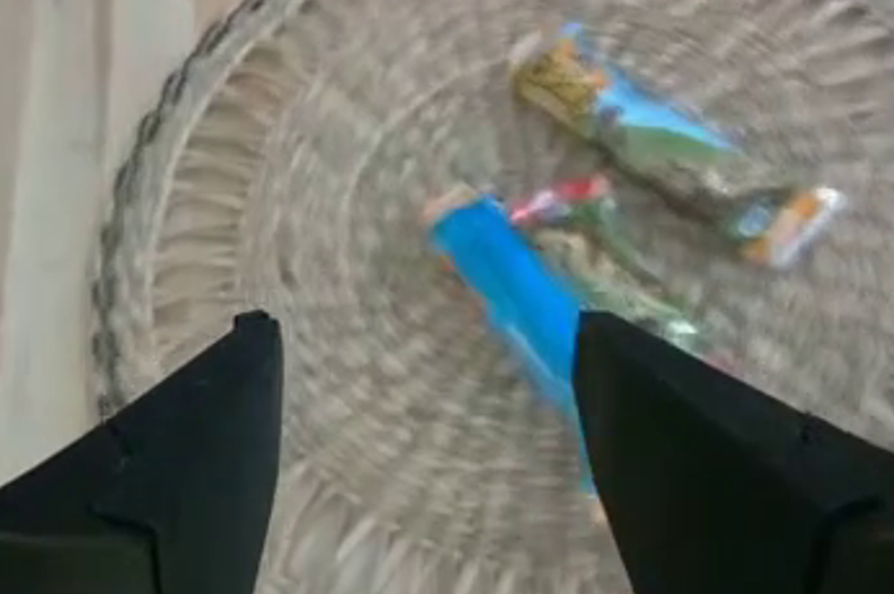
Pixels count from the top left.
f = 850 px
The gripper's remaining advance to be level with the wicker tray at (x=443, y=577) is 5 in.
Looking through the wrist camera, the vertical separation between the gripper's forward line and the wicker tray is 6 in down.
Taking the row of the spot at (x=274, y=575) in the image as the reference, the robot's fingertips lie above it.
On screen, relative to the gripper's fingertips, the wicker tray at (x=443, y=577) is lower.
